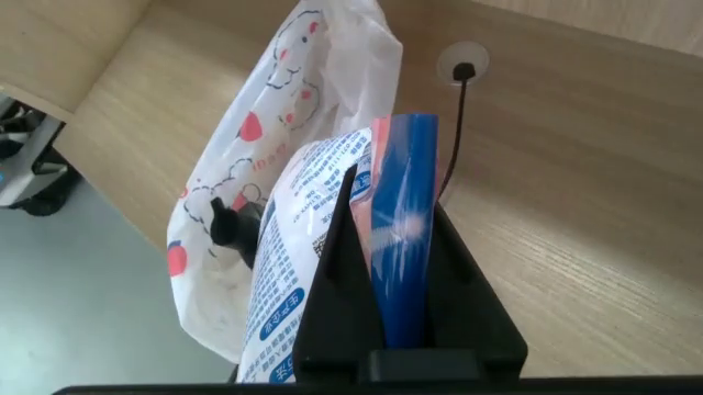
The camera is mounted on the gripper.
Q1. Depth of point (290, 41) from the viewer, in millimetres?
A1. 331 millimetres.

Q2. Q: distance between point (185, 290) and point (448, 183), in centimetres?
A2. 25.8 centimetres.

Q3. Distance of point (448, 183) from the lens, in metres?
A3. 0.325 metres.

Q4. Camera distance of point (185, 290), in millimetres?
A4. 322 millimetres.

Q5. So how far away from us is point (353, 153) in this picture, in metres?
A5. 0.145 metres.

